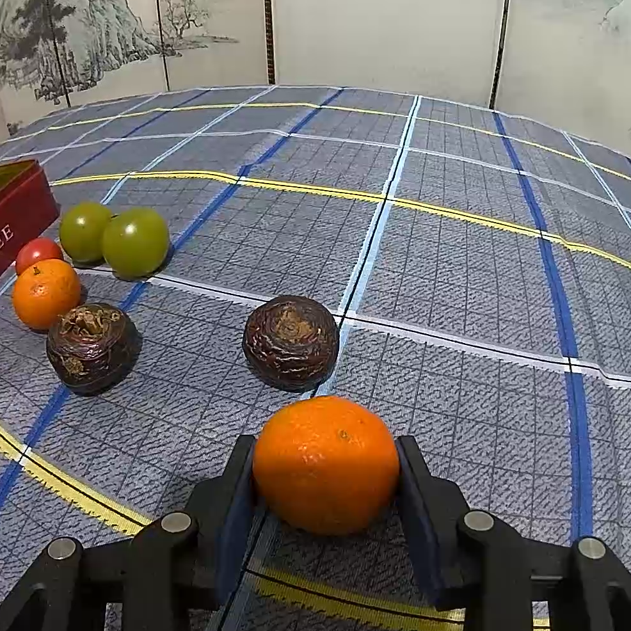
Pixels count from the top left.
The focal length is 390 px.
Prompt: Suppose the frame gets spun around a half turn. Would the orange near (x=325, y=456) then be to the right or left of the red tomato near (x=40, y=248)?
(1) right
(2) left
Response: 2

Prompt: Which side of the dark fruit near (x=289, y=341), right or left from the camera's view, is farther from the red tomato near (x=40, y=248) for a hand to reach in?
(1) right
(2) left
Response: 1

